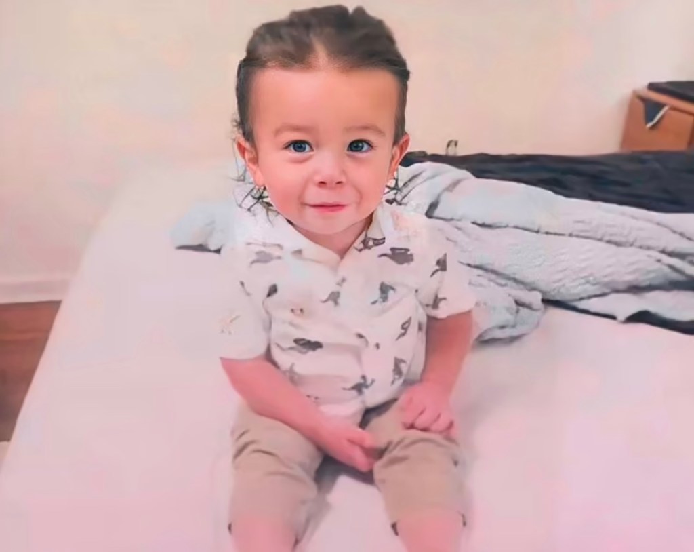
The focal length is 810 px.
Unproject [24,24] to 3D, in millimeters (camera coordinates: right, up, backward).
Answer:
(-769, 601, -1926)

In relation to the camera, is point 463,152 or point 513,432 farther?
point 463,152

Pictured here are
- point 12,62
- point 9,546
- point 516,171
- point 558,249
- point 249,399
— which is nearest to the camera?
point 9,546

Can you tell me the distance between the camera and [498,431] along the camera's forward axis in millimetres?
906

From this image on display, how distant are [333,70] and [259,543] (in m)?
0.44

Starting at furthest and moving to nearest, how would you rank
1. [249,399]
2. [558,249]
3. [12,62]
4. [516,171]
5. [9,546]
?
[12,62], [516,171], [558,249], [249,399], [9,546]

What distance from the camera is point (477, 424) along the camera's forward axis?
0.92m

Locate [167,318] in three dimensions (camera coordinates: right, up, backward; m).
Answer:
(-0.25, -0.06, -1.11)

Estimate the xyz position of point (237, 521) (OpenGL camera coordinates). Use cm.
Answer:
(-10, -23, -74)

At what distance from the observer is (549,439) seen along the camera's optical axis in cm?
90

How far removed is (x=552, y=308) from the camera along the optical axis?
1196mm

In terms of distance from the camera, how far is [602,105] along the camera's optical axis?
2336 millimetres

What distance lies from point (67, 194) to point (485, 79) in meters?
1.16

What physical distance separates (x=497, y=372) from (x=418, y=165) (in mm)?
490

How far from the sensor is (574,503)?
0.80m

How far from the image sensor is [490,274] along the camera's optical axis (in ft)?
3.97

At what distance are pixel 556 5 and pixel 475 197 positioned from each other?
110cm

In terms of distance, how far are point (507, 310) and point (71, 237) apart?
4.68 ft

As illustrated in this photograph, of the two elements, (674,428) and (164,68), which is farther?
(164,68)

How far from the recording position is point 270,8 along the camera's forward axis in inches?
79.3

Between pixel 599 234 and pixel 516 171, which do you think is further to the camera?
pixel 516 171

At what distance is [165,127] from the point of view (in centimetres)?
208

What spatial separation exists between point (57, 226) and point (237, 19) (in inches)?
28.2
